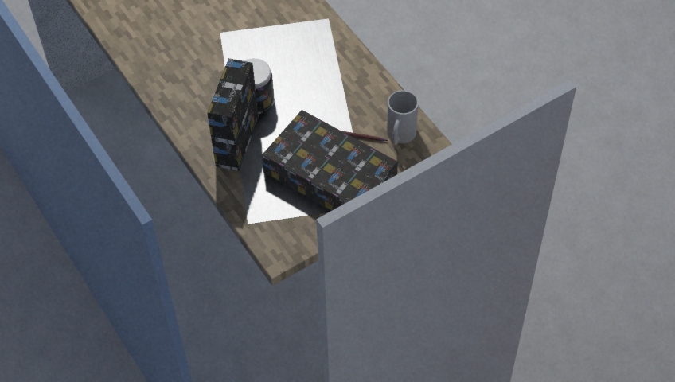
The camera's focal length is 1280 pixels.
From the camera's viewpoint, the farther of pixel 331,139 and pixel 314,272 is pixel 314,272.
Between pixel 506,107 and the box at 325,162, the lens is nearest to the box at 325,162.
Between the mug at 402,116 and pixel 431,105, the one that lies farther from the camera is pixel 431,105.
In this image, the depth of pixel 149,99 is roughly 2.96 m.
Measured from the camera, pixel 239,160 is 2.83 m away.
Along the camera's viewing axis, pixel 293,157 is 2.78 m out.
